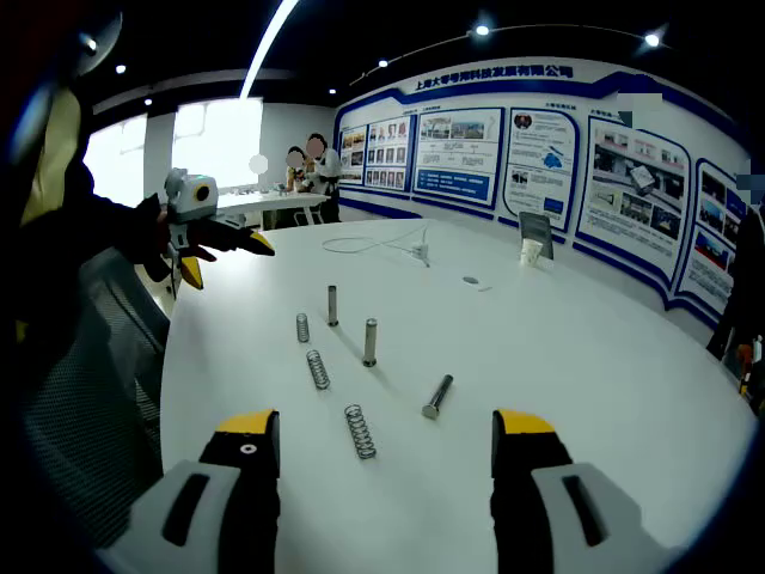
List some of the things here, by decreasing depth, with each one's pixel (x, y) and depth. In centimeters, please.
white paper cup: [531, 249]; 70.0 cm
white power adapter: [418, 250]; 63.4 cm
metal spring: [301, 318]; 33.4 cm
metal bolt: [369, 359]; 28.0 cm
metal spring: [322, 380]; 24.9 cm
metal bolt: [430, 410]; 21.6 cm
metal spring: [365, 447]; 18.3 cm

